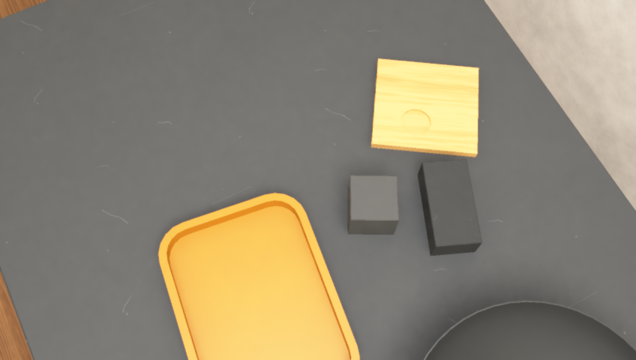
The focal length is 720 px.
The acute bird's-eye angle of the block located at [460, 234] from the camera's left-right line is 85 degrees.
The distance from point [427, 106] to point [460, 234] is 14.3 cm.
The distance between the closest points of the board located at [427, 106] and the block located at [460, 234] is 1.7 cm.
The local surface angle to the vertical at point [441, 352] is 35 degrees.
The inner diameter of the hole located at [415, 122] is 3.0 cm.
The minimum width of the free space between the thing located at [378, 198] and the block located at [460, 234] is 2.7 cm.
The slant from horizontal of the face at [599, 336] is 57 degrees.
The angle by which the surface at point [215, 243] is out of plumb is 90 degrees.
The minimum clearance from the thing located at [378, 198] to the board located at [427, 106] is 4.6 cm.
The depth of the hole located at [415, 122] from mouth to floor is 0.3 cm.
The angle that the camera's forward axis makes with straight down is 22 degrees.
